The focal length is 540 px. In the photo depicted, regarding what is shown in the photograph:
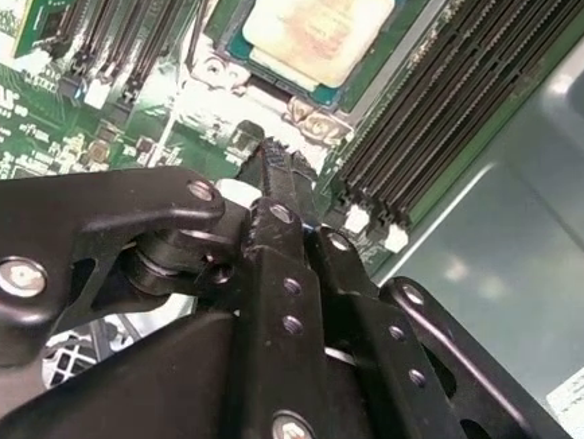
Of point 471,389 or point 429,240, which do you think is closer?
point 471,389

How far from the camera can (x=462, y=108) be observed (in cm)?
21.6

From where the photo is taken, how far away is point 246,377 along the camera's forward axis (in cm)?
6.9

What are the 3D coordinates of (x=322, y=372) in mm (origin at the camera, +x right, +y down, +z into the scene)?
(4, 22, 77)

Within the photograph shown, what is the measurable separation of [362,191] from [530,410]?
0.135 meters

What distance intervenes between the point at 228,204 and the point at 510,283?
0.367ft

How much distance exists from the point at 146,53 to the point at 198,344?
148 millimetres

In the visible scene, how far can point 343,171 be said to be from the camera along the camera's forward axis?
8.92 inches

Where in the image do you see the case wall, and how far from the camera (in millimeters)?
(537, 239), 188 millimeters

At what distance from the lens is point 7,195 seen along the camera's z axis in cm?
7.8

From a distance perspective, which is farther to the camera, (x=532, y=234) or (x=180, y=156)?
(x=180, y=156)

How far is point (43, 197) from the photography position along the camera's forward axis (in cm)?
8.3

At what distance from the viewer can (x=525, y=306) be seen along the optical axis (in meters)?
0.180

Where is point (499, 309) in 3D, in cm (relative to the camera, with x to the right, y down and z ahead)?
(7.0, 3.0, 18.8)

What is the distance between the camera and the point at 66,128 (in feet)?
0.692

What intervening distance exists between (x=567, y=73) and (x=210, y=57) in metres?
0.134

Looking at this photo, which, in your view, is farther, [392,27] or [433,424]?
[392,27]

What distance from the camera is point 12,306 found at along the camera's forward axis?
62mm
